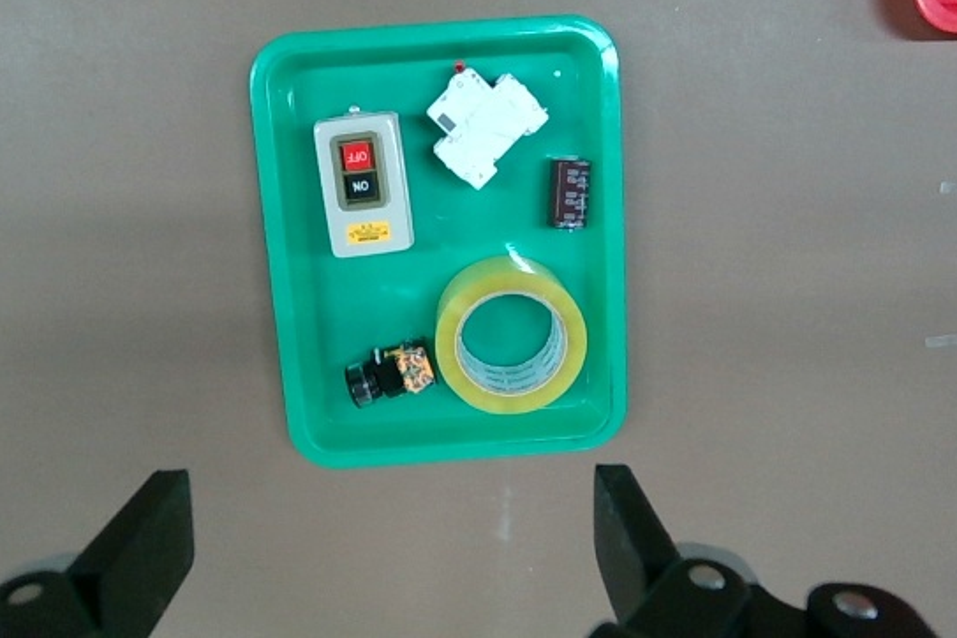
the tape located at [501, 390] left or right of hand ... right
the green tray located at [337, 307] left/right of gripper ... left
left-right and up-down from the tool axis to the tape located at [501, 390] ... right by 5.7 centimeters, down by 9.4 centimeters
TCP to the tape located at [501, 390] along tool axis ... 34.3 centimeters
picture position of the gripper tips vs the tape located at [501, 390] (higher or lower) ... lower
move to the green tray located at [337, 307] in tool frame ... left by 7.1 centimeters, down by 3.8 centimeters, forward by 37.5 centimeters
